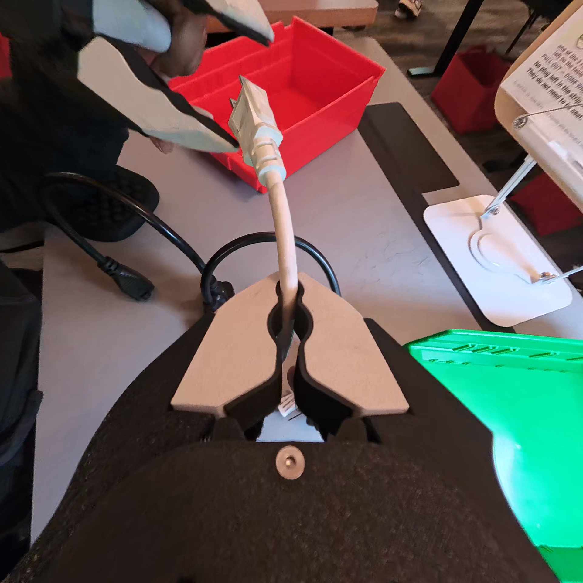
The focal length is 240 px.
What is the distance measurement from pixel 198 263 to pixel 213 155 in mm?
270

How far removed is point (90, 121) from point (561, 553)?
25.83 inches

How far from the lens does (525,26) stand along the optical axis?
2.043 meters

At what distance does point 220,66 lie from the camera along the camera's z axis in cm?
41.1

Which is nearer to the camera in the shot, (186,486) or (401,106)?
(186,486)

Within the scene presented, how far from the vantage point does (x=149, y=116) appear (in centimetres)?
13.6

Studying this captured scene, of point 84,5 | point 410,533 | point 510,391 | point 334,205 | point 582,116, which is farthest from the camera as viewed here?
point 334,205

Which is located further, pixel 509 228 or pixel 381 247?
pixel 509 228

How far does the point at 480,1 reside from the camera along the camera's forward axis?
1610 mm

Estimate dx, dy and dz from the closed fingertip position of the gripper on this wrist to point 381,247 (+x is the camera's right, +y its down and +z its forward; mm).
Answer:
(145, -63, 250)

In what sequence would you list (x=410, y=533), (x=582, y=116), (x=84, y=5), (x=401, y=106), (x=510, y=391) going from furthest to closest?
(x=401, y=106) > (x=510, y=391) > (x=582, y=116) > (x=84, y=5) > (x=410, y=533)

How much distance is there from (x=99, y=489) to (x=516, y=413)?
0.427 metres

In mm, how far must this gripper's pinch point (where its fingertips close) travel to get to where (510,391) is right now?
361

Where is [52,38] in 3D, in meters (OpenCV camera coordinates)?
(-0.124, -0.132, 0.127)

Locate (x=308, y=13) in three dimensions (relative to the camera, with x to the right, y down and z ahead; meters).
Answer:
(0.041, -0.655, 0.577)

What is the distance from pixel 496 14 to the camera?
2489 mm

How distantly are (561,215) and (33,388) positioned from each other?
6.634 feet

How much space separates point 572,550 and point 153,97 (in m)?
0.540

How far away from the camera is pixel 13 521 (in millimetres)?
271

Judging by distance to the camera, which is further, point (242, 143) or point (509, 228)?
point (509, 228)

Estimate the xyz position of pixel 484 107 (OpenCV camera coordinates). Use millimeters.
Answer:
(1223, -1164, 1548)

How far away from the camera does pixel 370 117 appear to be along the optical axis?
521 mm

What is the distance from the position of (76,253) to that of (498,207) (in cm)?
65.8

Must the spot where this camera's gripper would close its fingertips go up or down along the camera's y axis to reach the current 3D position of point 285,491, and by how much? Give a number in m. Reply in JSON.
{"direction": "down", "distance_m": 0.046}

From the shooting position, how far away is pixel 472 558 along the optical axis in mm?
38

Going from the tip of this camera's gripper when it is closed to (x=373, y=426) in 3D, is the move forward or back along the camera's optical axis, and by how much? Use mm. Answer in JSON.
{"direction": "back", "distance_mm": 84}

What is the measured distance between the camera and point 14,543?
0.927 feet
